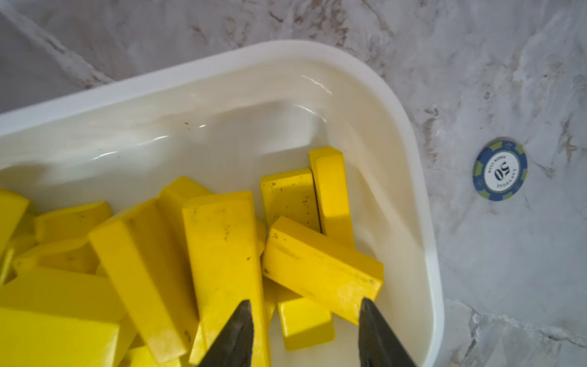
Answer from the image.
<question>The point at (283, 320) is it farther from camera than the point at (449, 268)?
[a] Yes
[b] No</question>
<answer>[b]</answer>
